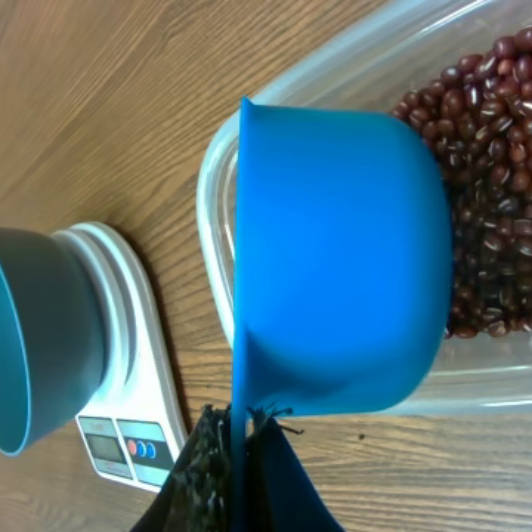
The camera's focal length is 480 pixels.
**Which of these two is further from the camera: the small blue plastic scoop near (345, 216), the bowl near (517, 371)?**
The bowl

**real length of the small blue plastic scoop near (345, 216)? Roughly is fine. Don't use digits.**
Three inches

